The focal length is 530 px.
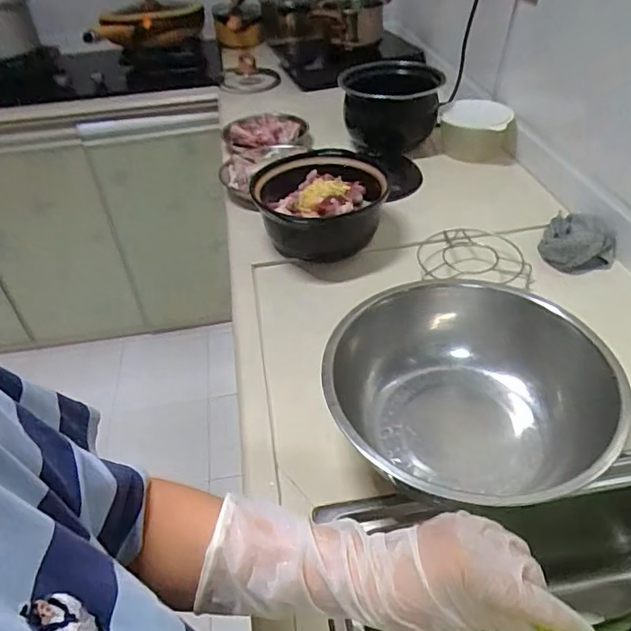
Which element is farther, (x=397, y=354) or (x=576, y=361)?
(x=397, y=354)

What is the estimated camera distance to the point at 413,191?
0.98 m

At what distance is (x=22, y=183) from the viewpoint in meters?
1.60

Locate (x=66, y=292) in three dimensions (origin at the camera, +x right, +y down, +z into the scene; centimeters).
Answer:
(-81.6, -7.4, 173.7)

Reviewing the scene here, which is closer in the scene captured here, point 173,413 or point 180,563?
point 180,563

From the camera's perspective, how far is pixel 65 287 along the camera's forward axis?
1.73 meters

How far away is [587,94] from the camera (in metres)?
1.05

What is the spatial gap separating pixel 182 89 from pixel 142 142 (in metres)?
0.19

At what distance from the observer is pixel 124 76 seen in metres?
1.58

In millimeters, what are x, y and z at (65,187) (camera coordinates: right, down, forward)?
(-764, -390, 1621)

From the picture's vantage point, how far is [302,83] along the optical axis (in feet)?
4.87

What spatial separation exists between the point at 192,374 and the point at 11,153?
2.845 feet

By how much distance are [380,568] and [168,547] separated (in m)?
0.14

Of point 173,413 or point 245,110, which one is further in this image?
point 173,413

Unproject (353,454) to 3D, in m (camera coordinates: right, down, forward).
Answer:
(0.039, 0.143, 0.546)

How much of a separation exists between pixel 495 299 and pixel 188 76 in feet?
4.21

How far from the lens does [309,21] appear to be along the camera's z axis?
1.47 m

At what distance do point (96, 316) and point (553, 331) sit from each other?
158.0 centimetres

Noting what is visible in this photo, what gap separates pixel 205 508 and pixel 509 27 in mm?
1023

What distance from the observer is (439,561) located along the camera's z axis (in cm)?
30.7

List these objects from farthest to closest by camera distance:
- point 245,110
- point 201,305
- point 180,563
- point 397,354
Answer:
point 201,305 > point 245,110 > point 397,354 > point 180,563

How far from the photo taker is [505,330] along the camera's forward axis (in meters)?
0.57

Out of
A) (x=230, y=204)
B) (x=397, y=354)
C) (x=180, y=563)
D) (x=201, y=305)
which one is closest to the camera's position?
(x=180, y=563)
